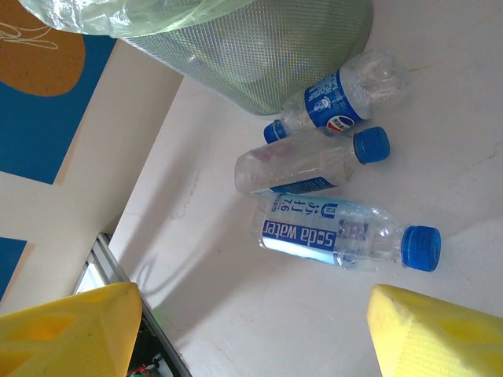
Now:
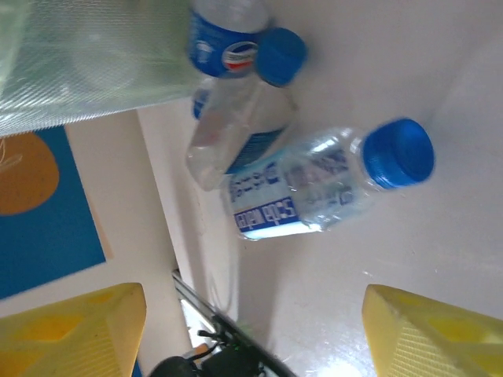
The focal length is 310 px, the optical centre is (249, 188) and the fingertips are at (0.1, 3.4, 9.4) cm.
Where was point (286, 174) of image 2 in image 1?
[343, 217]
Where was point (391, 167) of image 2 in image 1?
[420, 254]
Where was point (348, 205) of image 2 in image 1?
[372, 260]
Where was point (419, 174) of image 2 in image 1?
[431, 267]
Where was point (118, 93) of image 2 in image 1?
[231, 80]
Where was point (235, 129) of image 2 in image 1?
[307, 165]
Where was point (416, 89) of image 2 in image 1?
[442, 219]
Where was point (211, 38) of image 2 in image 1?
[335, 100]
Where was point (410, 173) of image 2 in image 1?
[430, 264]
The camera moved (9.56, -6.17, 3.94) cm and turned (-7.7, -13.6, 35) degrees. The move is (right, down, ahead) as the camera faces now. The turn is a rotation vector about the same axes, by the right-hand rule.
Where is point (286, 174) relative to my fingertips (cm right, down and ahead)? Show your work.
Match in image 1: (343, 217)
Lens distortion: small
Corrected for the turn = (343, 217) rotated by (7.7, 13.6, -35) degrees = (414, 89)
Shift in x = 414 − 286 = 128 px
Pixels from centre = 414 − 249 = 165 px
Depth = (focal length × move right − pixels from centre × move ahead) / shift = (310 × 9.56 − 165 × 3.94) / 128 = (2963.6 − 650.1) / 128 = 2313.5 / 128 = 18.1 cm
Right of the camera = (x − centre x) × depth / focal length = (286 − 249) × 18.1 / 310 = 2.2 cm
Down from the camera = (y − centre y) × depth / focal length = (174 − 188) × 18.1 / 310 = -0.8 cm
From the fingertips = (right, down, depth) − fingertips = (2.2, -0.8, 18.1) − (0.1, 3.4, 9.4) = (2.1, -4.2, 8.7) cm
Between the fingers? no
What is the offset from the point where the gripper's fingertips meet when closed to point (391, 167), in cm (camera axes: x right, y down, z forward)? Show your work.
Match in image 1: (420, 254)
Lens distortion: small
Corrected for the turn = (420, 254) rotated by (7.7, 13.6, -35) degrees = (525, 67)
Shift in x = 525 − 391 = 134 px
Pixels from centre = 525 − 249 = 276 px
Depth = (focal length × move right − pixels from centre × move ahead) / shift = (310 × 9.56 − 276 × 3.94) / 134 = (2963.6 − 1087.44) / 134 = 1876.16 / 134 = 14.0 cm
Right of the camera = (x − centre x) × depth / focal length = (391 − 249) × 14.0 / 310 = 6.4 cm
Down from the camera = (y − centre y) × depth / focal length = (167 − 188) × 14.0 / 310 = -0.9 cm
From the fingertips = (right, down, depth) − fingertips = (6.4, -0.9, 14.0) − (0.1, 3.4, 9.4) = (6.3, -4.3, 4.6) cm
Between the fingers? no
